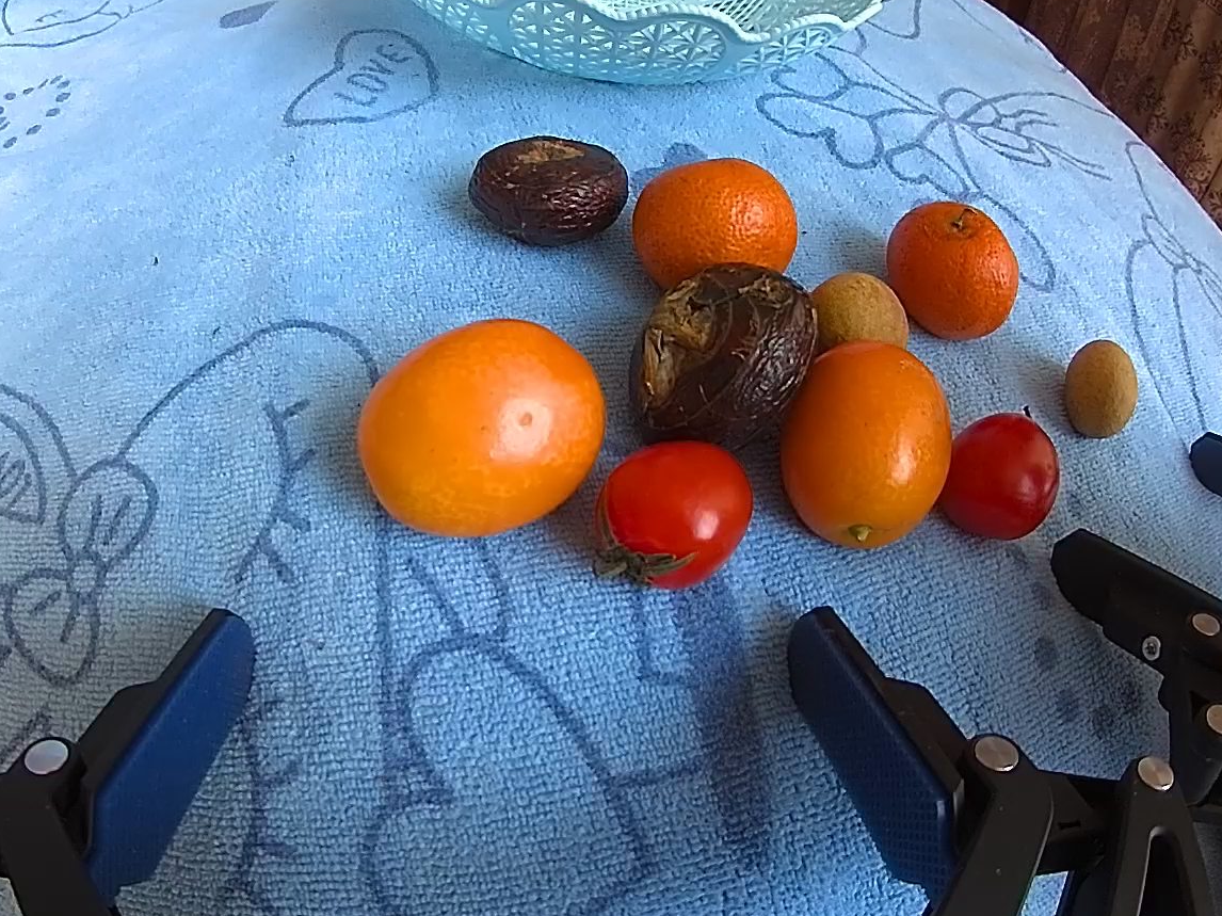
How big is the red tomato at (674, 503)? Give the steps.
Physical span: about 2.5 cm
Edges: (674, 443), (674, 590)
Apparent span = 590 - 443 = 147 px
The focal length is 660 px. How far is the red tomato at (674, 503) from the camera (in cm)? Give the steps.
Depth = focal length * physical span / apparent span = 660 * 2.5 / 147 = 11.2 cm
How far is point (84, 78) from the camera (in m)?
0.243
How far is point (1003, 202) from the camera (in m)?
0.191
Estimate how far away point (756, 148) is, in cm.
19.8
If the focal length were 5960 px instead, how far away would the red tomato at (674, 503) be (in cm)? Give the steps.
Depth = focal length * physical span / apparent span = 5960 * 2.5 / 147 = 101.4 cm
